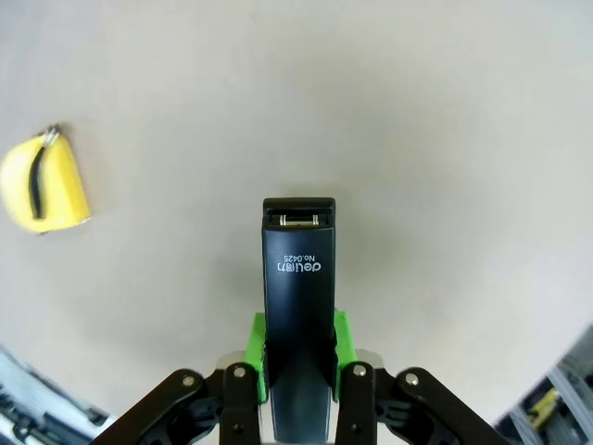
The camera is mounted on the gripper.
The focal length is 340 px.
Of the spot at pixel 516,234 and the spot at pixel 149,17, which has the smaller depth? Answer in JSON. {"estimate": "spot at pixel 149,17"}
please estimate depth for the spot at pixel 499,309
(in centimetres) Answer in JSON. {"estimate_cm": 21.7}
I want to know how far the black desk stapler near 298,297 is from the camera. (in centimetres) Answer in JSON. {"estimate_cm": 11.8}
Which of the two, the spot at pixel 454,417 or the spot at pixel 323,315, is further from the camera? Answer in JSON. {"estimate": "spot at pixel 323,315"}
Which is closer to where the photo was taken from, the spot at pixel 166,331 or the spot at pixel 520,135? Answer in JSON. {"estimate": "spot at pixel 520,135"}
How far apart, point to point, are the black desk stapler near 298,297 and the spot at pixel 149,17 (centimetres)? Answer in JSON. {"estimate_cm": 16.0}
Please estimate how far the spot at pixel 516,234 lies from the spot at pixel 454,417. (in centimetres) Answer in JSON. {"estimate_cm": 16.3}
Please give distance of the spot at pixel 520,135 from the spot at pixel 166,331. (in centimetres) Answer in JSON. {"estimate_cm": 27.0}
